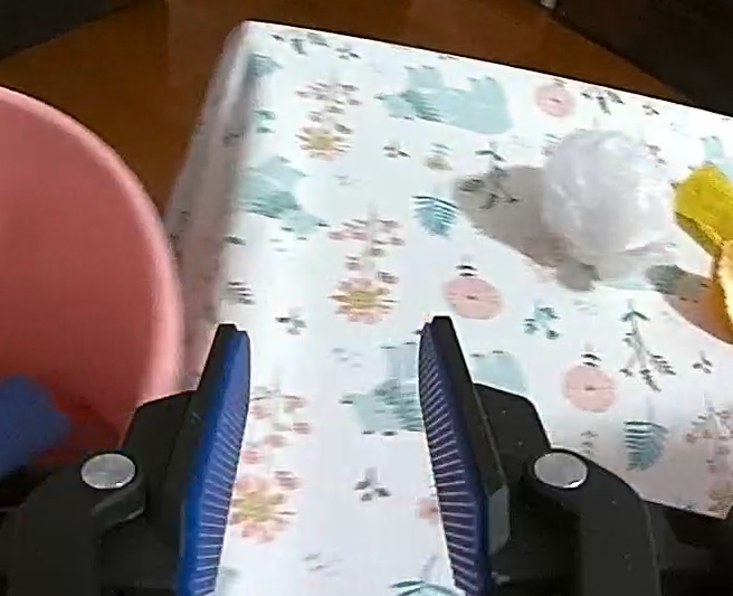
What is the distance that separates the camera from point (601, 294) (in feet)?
0.926

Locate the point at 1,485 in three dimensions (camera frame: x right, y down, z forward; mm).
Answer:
(-171, 98, 290)

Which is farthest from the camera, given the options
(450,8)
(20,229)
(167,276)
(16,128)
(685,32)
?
(450,8)

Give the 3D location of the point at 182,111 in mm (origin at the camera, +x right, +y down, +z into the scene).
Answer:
(-290, -288, 1027)

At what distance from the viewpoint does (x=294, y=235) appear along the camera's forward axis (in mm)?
261

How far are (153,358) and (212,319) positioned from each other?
0.181 ft

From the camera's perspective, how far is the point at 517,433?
3.75 inches

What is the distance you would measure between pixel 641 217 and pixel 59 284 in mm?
236

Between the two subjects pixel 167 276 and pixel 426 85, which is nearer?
pixel 167 276

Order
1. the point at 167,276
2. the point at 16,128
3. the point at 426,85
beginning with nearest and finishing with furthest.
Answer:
1. the point at 167,276
2. the point at 16,128
3. the point at 426,85

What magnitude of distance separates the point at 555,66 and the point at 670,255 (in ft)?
3.825

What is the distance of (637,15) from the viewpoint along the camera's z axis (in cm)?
132.9

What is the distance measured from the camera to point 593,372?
0.841ft

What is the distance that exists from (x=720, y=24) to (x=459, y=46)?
1.832 feet

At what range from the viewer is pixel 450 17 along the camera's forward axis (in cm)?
139.2

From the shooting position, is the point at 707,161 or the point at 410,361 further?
the point at 707,161

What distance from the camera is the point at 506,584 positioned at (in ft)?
0.241

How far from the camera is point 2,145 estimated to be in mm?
230

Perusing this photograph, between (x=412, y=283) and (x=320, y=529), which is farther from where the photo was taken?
(x=412, y=283)

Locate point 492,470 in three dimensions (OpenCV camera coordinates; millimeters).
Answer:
(16, 23, 87)

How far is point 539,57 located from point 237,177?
1.255m

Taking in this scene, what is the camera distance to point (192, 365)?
0.218 meters

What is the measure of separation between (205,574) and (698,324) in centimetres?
26.4
